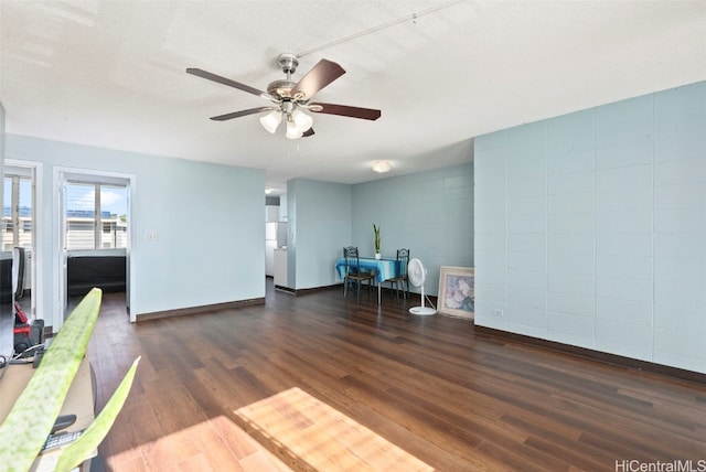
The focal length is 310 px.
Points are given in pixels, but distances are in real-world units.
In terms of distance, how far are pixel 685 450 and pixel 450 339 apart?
2.09 m

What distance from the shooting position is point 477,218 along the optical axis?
13.3ft

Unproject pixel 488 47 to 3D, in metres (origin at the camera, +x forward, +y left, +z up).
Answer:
(2.09, -0.91, 1.26)

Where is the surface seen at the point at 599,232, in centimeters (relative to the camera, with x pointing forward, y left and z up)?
(310, -245, 4)

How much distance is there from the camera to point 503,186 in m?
3.77

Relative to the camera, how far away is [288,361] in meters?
3.13

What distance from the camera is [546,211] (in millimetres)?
3430

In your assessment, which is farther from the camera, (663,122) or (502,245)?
(502,245)

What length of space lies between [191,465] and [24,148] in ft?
14.2

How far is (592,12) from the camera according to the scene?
1.78 metres

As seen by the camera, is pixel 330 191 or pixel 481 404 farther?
pixel 330 191

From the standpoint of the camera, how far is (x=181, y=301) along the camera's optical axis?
4.91m

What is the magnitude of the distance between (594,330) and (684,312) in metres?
0.68

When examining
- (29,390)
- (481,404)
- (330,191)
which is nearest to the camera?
(29,390)

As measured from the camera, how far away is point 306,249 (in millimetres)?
6766

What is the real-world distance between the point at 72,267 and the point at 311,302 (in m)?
4.83

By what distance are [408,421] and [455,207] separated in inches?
166

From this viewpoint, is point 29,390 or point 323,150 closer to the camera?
point 29,390

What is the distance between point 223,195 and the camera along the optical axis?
17.5 feet

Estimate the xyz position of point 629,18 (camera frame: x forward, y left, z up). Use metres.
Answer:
(1.83, -1.62, 1.28)

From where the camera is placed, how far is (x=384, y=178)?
6859 millimetres

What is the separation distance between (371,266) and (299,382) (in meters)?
3.41

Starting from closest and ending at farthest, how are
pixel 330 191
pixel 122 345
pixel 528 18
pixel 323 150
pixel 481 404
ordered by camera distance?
pixel 528 18 → pixel 481 404 → pixel 122 345 → pixel 323 150 → pixel 330 191
